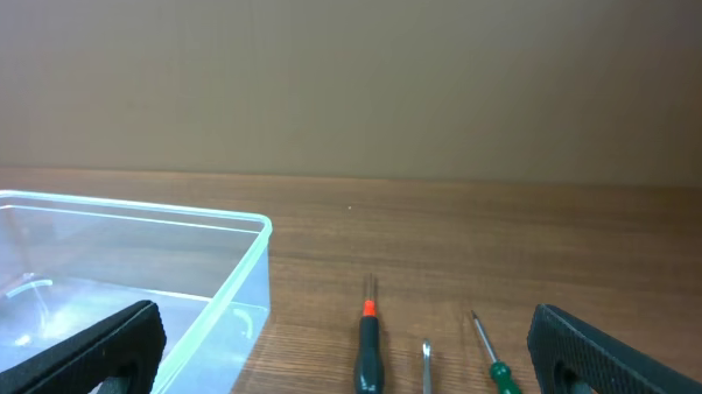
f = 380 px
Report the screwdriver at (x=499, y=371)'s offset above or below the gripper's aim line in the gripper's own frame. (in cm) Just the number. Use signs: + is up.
-17.8
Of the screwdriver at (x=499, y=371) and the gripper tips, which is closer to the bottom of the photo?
the screwdriver at (x=499, y=371)
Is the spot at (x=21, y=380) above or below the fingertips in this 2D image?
below
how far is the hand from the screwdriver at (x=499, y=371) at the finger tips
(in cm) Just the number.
24.8
